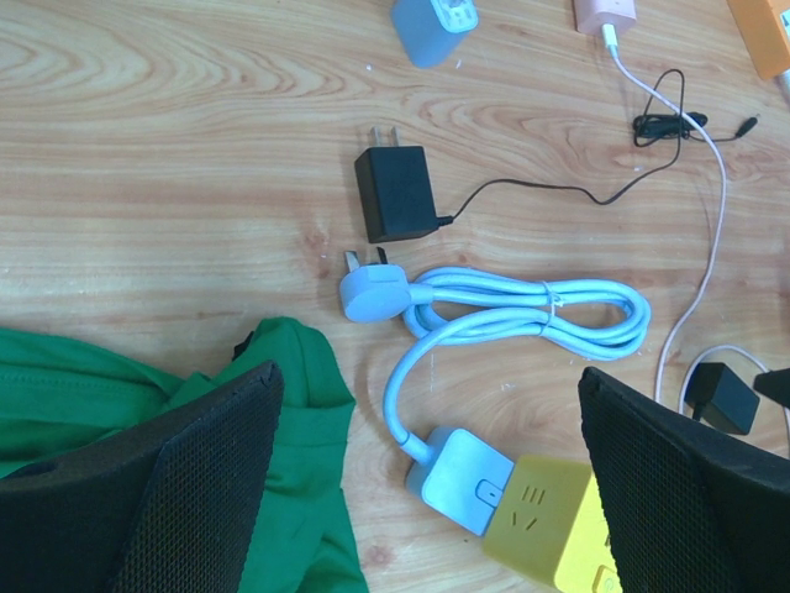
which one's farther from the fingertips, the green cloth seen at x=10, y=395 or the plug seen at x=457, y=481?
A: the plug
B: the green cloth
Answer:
B
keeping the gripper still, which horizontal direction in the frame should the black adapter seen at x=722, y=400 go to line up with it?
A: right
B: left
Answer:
B
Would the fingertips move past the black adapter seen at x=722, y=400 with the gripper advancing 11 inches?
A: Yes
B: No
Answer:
A
